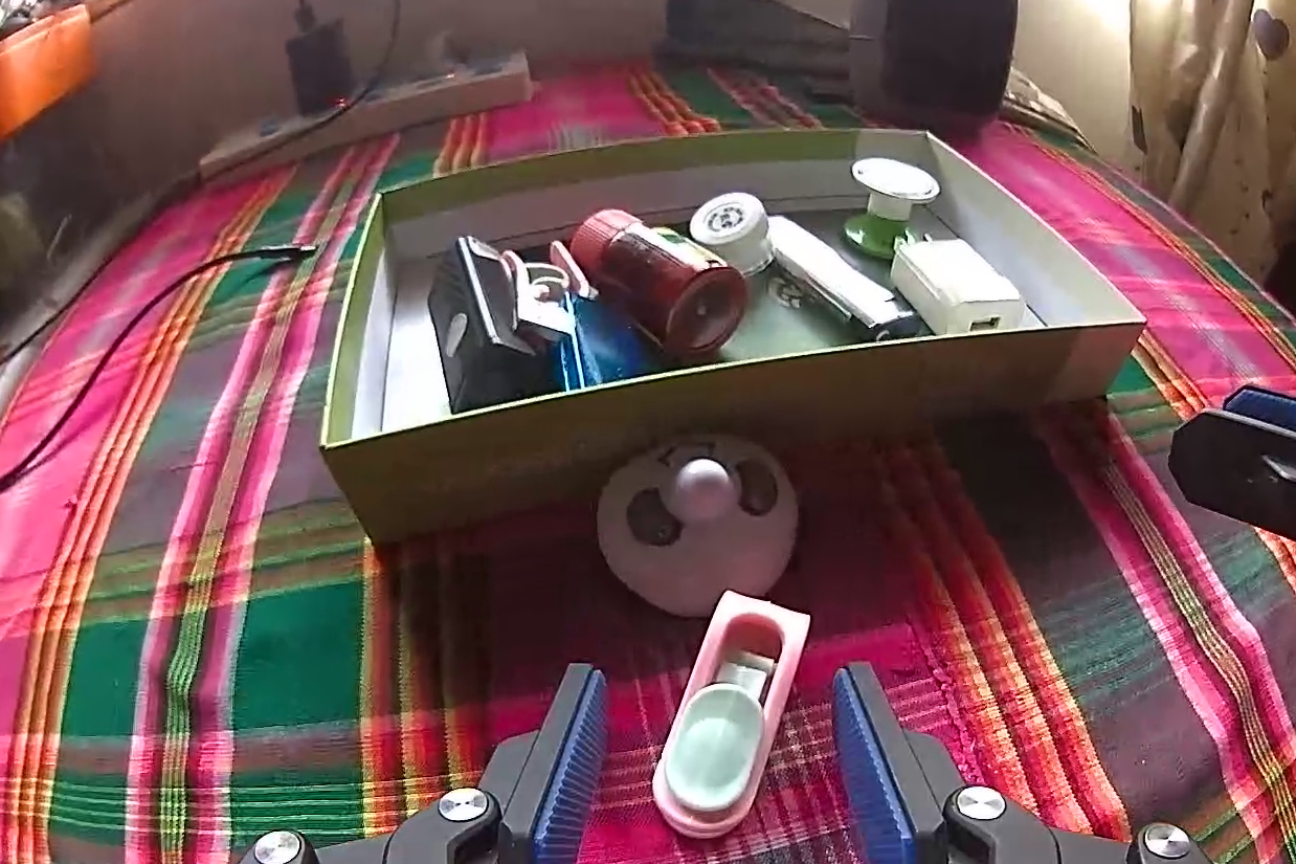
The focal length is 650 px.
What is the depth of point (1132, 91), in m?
0.42
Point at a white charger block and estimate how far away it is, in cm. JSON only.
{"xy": [952, 286], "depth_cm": 19.5}
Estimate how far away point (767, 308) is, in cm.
21.1
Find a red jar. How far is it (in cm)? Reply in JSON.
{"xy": [684, 295], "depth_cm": 16.9}
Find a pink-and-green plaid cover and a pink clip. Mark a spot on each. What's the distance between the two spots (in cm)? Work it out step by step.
Pink-and-green plaid cover: at (172, 655), depth ~ 12.4 cm
Pink clip: at (707, 778), depth ~ 10.7 cm
Difference across the image ~ 14.4 cm
Depth difference = 12.4 - 10.7 = 1.7 cm
Total distance = sqrt(difference across the image**2 + depth difference**2) = sqrt(14.4**2 + 1.7**2) = 14.5 cm
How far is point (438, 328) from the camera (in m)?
0.18
